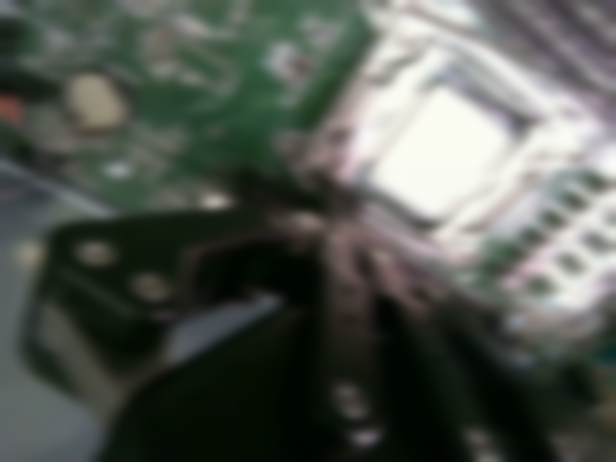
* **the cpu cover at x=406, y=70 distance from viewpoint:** 126mm.
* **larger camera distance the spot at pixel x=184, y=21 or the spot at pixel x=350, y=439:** The spot at pixel x=184, y=21.
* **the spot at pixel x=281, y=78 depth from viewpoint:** 135mm.
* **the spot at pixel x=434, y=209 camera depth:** 152mm.
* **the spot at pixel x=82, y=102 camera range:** 135mm.
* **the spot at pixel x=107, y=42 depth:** 130mm.
